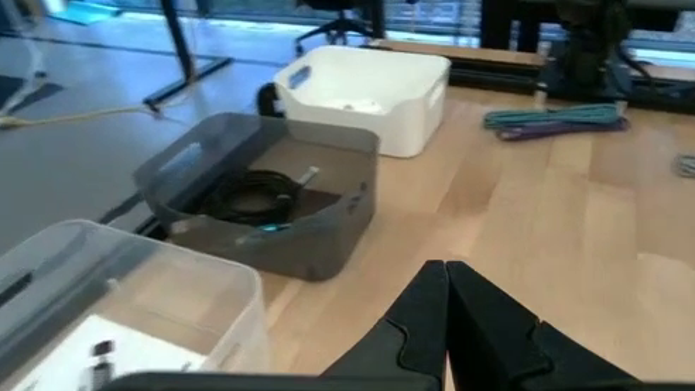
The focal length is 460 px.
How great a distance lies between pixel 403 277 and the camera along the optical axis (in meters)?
0.40

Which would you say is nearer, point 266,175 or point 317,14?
point 266,175

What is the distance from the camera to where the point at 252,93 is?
294.8 centimetres

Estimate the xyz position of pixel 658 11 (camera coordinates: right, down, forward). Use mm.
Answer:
(576, -341, 797)

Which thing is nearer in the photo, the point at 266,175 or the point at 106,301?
the point at 106,301

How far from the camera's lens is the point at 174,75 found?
3270 millimetres

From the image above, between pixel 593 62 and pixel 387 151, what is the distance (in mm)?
319

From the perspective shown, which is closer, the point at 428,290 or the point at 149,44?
the point at 428,290

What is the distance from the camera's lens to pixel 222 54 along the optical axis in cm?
355.6

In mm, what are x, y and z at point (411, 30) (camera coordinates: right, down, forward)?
(440, -1117, 3081)

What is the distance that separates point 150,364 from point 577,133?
531mm

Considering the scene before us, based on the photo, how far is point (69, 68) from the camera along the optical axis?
351.4 centimetres

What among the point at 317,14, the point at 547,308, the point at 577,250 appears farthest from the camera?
the point at 317,14

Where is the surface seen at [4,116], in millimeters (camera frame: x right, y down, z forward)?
(-2032, -470, 2905)

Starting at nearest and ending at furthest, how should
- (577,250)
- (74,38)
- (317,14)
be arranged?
(577,250), (317,14), (74,38)

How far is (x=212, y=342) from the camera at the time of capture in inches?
14.22

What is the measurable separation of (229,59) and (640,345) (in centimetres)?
349.8

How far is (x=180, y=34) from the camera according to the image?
3.05 m

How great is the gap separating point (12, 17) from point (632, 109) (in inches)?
193.14

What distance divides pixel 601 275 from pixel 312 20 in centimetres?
372.8

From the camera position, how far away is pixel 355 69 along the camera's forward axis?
64.6 centimetres

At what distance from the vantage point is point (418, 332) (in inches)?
2.70

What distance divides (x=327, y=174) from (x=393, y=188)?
2.94 inches
